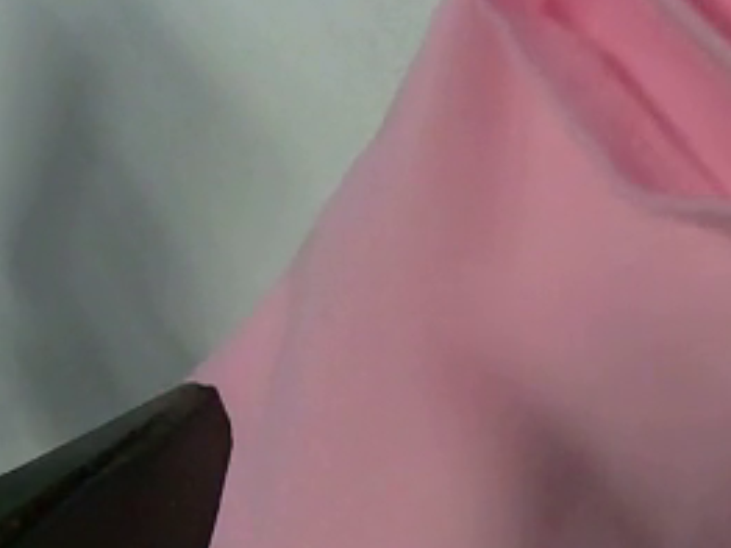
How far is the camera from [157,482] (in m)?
0.130

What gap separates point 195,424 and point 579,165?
83mm

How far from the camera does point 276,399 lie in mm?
242

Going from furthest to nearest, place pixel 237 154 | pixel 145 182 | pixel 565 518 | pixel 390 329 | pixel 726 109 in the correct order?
pixel 145 182
pixel 237 154
pixel 390 329
pixel 565 518
pixel 726 109

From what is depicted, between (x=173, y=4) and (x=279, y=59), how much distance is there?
0.046 m

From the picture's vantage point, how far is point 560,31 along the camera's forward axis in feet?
0.621

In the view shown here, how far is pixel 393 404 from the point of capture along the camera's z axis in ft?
0.725

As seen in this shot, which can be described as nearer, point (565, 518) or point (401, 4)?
point (565, 518)

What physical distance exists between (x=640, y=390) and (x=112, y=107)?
0.191 m

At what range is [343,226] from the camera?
0.747 ft

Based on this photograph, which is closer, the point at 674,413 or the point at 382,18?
the point at 674,413

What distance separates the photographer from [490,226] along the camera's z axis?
203mm

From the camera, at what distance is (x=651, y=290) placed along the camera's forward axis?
178mm

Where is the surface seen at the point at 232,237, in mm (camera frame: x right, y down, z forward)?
(-32, -9, 280)

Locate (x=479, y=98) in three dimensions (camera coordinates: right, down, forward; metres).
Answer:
(0.021, -0.032, 0.201)

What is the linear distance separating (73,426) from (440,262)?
16.8 centimetres

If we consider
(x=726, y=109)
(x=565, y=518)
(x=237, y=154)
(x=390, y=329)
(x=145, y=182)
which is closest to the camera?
(x=726, y=109)

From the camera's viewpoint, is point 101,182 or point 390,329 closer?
point 390,329

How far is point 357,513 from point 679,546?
0.242ft

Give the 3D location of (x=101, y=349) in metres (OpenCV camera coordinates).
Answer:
(-0.073, 0.021, 0.325)

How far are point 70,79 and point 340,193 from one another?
135 millimetres

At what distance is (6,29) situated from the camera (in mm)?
361

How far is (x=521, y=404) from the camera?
200 mm
